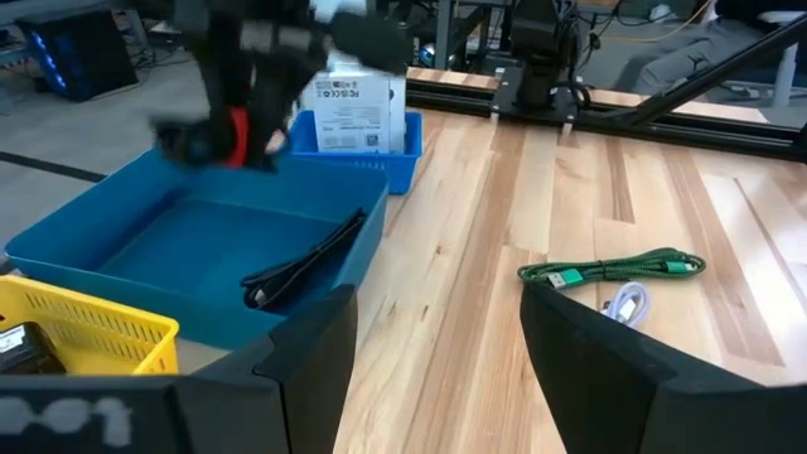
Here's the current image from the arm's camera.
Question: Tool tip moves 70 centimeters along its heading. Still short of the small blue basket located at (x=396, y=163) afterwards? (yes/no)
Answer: no

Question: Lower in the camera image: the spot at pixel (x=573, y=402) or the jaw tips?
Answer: the spot at pixel (x=573, y=402)

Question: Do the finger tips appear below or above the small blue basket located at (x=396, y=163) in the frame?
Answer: below

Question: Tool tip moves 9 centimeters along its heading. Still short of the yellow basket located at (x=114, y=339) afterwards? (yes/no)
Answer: yes

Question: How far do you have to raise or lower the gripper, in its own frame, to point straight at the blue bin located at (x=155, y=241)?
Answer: down by 9.1 centimeters

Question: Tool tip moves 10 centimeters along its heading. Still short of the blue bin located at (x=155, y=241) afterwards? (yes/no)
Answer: yes

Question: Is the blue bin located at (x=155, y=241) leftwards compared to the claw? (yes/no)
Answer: yes

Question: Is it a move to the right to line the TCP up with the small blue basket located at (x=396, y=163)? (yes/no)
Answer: no

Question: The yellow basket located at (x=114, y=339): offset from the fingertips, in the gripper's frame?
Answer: left by 21.8 centimeters, down by 11.5 centimeters, forward by 14.6 centimeters

